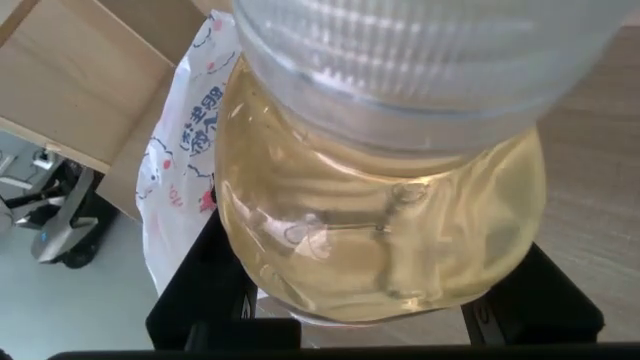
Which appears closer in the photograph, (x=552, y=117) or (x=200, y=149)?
(x=552, y=117)

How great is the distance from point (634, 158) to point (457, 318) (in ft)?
0.770

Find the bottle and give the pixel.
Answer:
(380, 209)

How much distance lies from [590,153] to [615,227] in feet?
0.261

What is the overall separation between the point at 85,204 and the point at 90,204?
40 mm

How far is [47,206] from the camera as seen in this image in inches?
63.50

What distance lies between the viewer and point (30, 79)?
58.8 cm

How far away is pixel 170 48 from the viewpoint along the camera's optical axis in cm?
72.3

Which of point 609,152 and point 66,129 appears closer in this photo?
point 609,152

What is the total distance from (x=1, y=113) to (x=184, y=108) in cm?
45.5

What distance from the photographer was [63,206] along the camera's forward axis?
5.194ft

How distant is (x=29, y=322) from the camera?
1609 millimetres

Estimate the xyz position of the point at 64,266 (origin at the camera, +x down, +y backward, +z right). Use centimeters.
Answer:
(45.7, -169.8, -134.3)

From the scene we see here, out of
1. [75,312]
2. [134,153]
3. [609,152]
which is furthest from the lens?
[75,312]

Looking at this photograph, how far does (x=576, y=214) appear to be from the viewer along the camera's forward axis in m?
0.320

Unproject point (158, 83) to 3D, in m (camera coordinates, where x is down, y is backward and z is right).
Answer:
(-0.223, -0.750, -0.373)

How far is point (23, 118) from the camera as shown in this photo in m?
0.598

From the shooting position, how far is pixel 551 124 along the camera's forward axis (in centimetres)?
36.4
